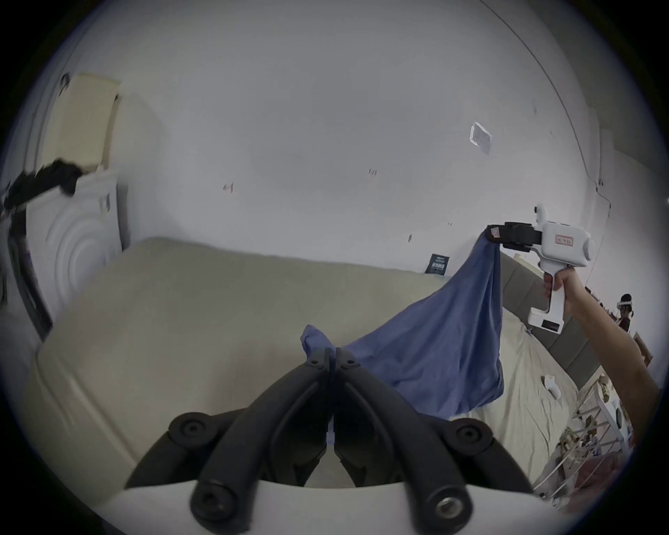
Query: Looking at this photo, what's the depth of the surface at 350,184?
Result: 34.2 in
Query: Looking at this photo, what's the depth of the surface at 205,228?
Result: 31.3 in
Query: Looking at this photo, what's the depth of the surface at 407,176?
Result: 35.6 in
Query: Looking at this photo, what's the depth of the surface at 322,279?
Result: 30.6 in
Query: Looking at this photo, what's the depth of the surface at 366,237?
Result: 39.8 in
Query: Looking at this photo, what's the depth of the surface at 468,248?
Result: 48.6 in
